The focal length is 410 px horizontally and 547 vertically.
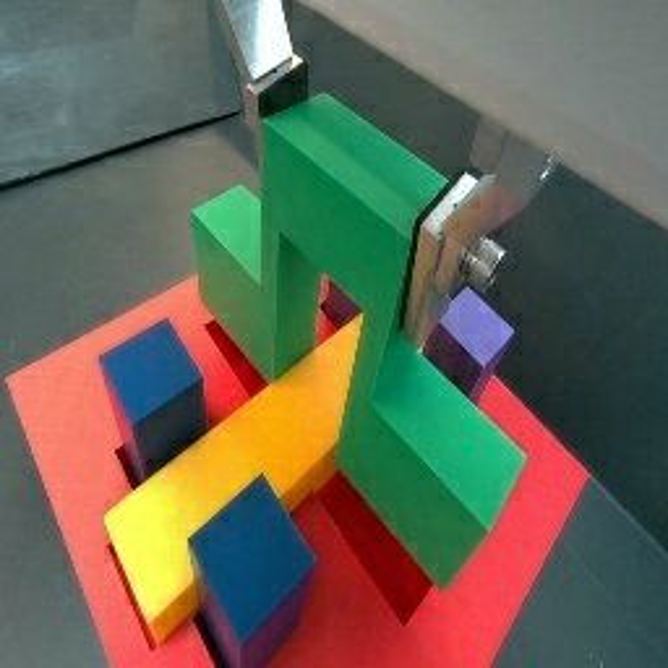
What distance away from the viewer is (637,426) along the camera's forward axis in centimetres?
27.4

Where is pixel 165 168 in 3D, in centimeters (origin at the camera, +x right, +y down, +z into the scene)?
(-16.4, -12.7, 41.4)

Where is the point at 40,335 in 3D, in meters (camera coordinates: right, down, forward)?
(-0.205, 0.001, 0.289)

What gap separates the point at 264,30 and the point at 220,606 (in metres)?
0.135

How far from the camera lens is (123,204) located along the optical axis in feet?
1.233

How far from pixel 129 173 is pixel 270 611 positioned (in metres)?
0.377

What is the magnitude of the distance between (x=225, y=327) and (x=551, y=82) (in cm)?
17.3

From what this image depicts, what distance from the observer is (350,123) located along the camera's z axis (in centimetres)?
13.6

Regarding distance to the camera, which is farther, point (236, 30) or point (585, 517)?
point (585, 517)

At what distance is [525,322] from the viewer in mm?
314

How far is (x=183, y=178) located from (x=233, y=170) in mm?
51

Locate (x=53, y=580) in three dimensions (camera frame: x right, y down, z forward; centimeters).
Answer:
(-14.5, 9.8, 21.3)

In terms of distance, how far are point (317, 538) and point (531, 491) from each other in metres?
0.121

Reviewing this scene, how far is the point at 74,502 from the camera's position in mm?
183

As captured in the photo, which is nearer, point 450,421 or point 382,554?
point 450,421

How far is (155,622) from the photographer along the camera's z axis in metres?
0.145

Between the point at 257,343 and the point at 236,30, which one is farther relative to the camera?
the point at 257,343

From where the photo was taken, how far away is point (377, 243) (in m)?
0.114

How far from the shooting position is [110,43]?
410 mm

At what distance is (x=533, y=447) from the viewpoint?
0.238 meters

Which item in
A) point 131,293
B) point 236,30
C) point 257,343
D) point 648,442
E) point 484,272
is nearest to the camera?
point 484,272

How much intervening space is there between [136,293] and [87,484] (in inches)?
6.29

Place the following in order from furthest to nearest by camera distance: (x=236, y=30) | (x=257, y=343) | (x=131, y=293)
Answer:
(x=131, y=293)
(x=257, y=343)
(x=236, y=30)
